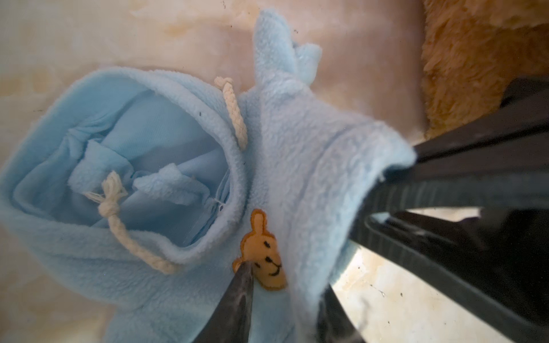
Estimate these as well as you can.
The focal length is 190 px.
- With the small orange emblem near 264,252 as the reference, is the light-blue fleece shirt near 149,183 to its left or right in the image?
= left
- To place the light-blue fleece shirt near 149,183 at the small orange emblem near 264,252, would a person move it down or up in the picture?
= down
